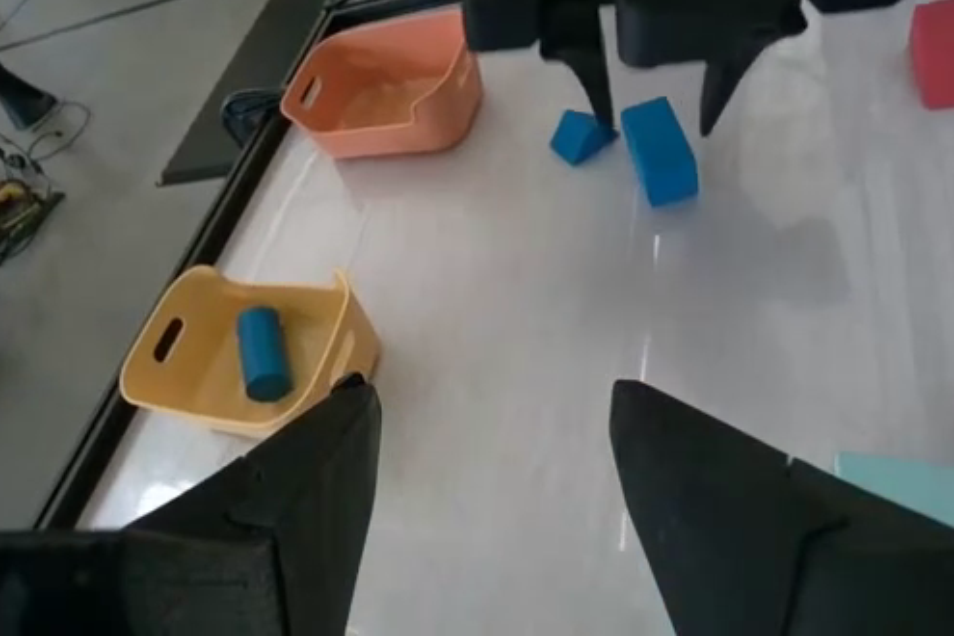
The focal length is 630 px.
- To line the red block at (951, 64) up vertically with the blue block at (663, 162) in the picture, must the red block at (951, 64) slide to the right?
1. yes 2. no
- 2
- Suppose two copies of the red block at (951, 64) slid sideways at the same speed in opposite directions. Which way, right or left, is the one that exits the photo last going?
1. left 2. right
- 1
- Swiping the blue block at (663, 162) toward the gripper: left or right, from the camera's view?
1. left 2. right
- 1
